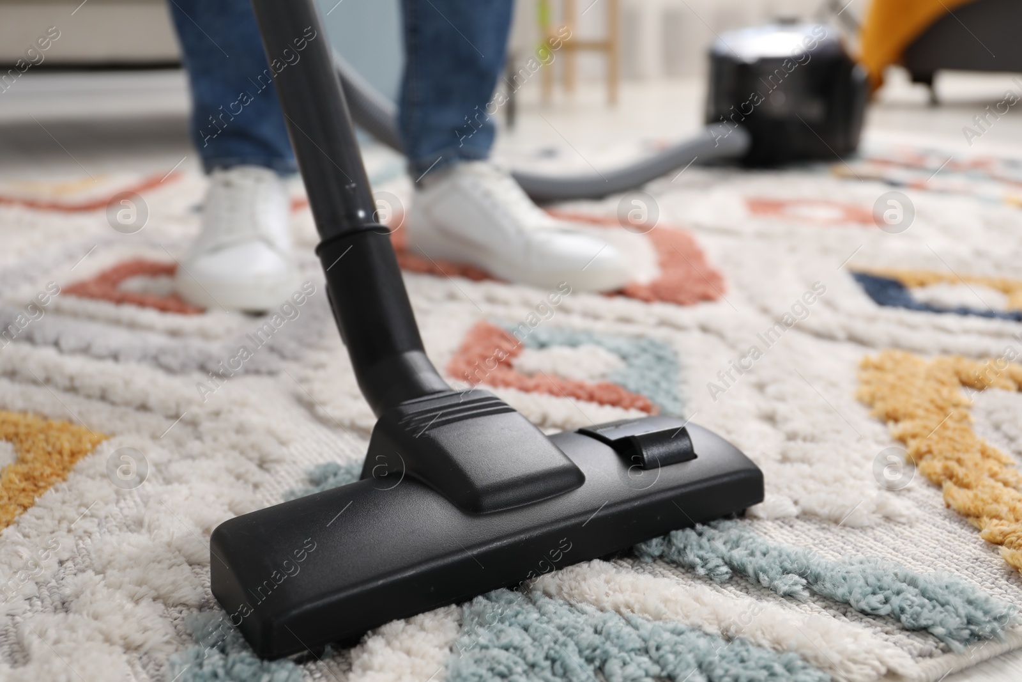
(1) What's the span of the vacuum cleaner nozzle at pixel column 455, row 542 along its longest direction? (Unit: centimetres)
Solution: 27.8
(2) Compute the norm of the vector from the vacuum cleaner nozzle at pixel column 455, row 542 to the nozzle pedal switch at pixel column 646, row 440. (Unit: centimetres)
Solution: 12.6
(3) The nozzle pedal switch or the white sneaker at pixel column 508, row 233, farther from camera?
Solution: white sneaker
(4) The vacuum cleaner nozzle at pixel column 455, row 542 — depth? (Unit: centimetres)
Solution: 61.5
